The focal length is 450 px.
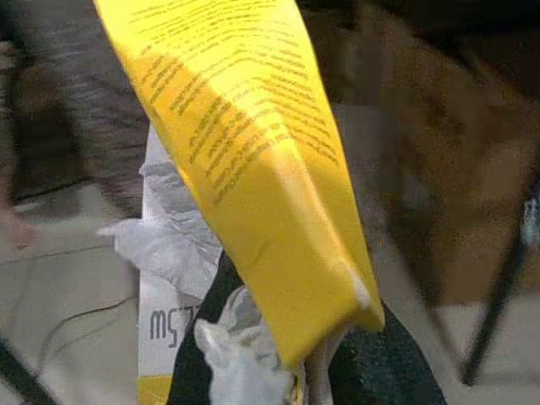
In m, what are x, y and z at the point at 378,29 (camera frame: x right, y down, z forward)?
(0.250, -0.399, 1.050)

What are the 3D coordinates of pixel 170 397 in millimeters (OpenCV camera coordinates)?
(-16, 32, 70)

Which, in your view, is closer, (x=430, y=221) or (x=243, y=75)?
(x=243, y=75)

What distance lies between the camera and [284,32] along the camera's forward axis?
0.278ft

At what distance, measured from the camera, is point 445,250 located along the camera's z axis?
0.879 m

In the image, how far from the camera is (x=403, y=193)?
103.0 centimetres

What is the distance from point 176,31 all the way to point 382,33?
1049 millimetres

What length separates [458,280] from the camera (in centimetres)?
90.7

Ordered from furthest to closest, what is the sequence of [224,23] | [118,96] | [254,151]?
[118,96] → [224,23] → [254,151]

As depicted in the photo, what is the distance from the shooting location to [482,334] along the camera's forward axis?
0.773 m

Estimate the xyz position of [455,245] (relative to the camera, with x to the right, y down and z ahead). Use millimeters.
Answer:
(347, 81, 852)

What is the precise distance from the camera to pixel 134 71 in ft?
0.254

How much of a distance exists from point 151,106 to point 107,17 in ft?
0.079

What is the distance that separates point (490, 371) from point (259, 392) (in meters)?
0.946

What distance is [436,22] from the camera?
2.778 ft

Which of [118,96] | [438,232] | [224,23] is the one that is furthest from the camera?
[438,232]

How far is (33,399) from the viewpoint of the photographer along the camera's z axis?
567mm

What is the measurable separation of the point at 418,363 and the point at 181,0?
0.255 feet

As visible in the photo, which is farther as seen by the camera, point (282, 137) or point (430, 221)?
point (430, 221)

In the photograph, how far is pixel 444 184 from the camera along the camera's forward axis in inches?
33.67
